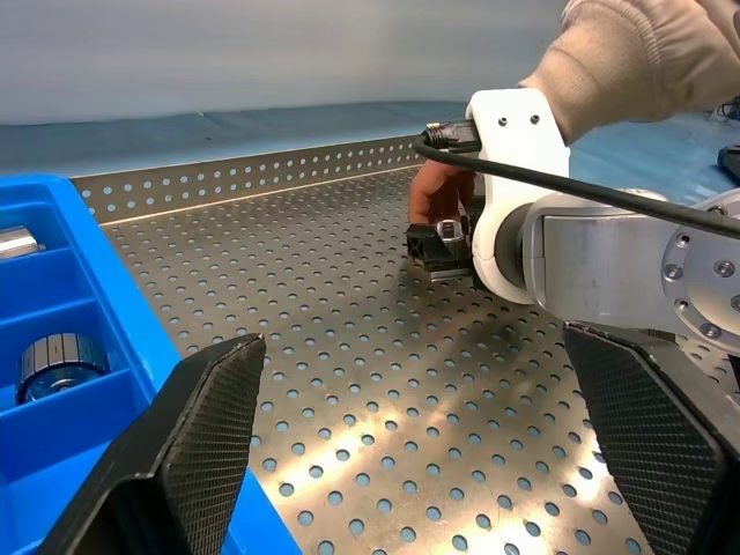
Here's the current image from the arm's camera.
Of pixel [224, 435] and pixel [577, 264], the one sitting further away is pixel [577, 264].
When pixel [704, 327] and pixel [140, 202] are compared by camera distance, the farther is pixel [140, 202].
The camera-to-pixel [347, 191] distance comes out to 443 mm.
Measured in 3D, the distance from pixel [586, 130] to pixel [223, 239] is 267 mm.
